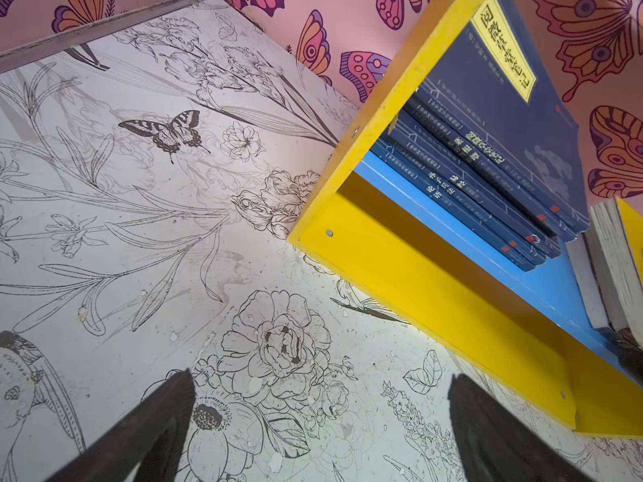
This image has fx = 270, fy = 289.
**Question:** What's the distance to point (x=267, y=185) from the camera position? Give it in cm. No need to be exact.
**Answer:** 34 cm.

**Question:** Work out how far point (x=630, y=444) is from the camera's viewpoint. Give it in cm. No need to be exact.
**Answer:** 45 cm.

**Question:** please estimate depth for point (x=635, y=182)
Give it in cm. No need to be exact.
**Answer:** 50 cm.

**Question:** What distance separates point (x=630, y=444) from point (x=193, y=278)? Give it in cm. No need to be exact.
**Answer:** 71 cm.

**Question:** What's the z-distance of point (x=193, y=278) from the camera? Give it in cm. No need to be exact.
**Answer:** 26 cm.

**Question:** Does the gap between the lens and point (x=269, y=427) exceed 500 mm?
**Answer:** No.

